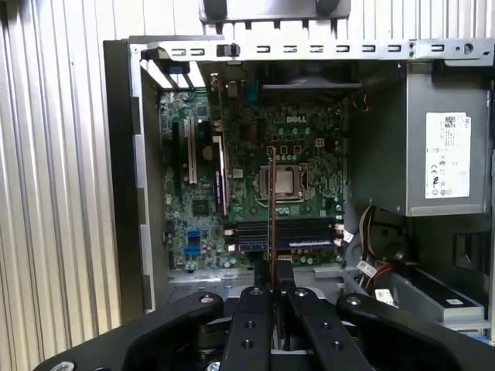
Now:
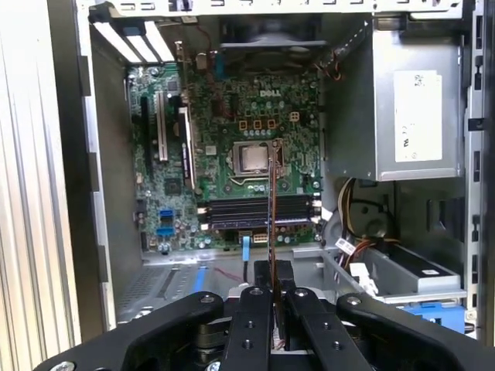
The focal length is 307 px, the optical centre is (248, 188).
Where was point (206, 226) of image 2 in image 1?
[233, 247]
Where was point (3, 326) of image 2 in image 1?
[34, 338]
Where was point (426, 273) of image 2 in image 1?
[451, 303]
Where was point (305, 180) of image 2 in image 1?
[328, 203]
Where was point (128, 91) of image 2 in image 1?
[159, 115]
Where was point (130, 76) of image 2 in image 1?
[161, 101]
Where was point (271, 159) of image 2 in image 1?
[296, 183]
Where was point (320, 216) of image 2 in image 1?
[342, 239]
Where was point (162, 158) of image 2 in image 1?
[191, 181]
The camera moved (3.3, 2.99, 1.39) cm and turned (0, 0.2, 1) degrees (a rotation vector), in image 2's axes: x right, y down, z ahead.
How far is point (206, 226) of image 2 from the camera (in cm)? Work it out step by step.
Match in image 1: (233, 247)
Lens distortion: small
With the camera's turn undone = (233, 247) rotated by (0, -0.2, -1) degrees = (233, 247)
Shift in x = 233 - 206 = 27 px
Pixels from centre = 233 - 248 = -15 px
Depth = (focal length · move right - pixels from centre · move ahead) / shift = (307 · 3.3 - (-15) · 1.39) / 27 = (1013.1 - (-20.85)) / 27 = 1033.95 / 27 = 38.3 cm
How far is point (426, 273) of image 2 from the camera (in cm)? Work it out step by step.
Match in image 1: (451, 303)
Lens distortion: small
With the camera's turn undone = (451, 303) rotated by (0, -0.2, -1) degrees = (451, 299)
Shift in y = 299 - 273 = 26 px
Pixels from centre = 299 - 188 = 111 px
Depth = (focal length · move down - pixels from centre · move ahead) / shift = (307 · 2.99 - 111 · 1.39) / 26 = (917.93 - 154.29) / 26 = 763.64 / 26 = 29.4 cm
